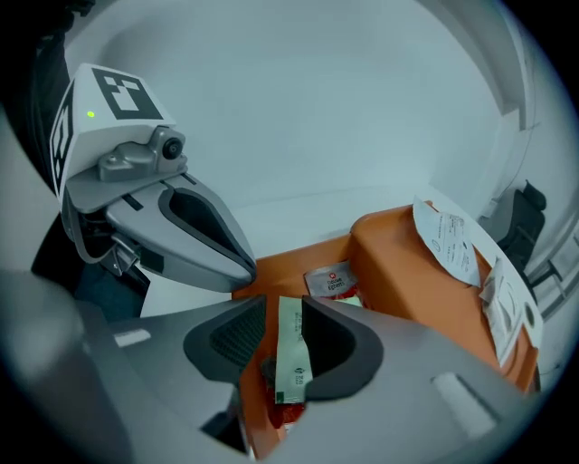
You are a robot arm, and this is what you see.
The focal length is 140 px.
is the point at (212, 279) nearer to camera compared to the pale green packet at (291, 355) Yes
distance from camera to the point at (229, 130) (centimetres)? Maybe 19.9cm.
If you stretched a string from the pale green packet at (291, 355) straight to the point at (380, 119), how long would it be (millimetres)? It comes to 427mm.
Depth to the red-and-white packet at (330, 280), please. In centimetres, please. It's roughly 14.9cm from the lens.
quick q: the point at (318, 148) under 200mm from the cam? No
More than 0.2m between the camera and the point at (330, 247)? No
